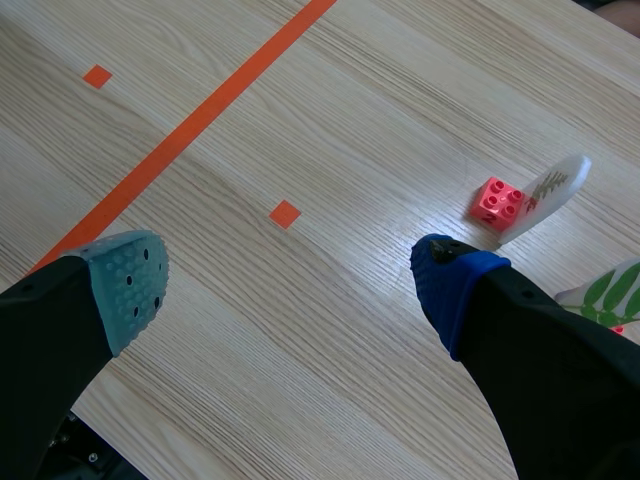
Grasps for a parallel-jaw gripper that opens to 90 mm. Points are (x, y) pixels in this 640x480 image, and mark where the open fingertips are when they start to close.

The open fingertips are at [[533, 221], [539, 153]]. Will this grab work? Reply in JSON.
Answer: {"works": false, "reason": "slips"}

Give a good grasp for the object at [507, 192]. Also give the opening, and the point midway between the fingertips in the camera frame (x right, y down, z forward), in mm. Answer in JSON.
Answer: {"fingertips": [[549, 219], [558, 153]], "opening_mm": 57, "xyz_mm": [167, -39, 284]}

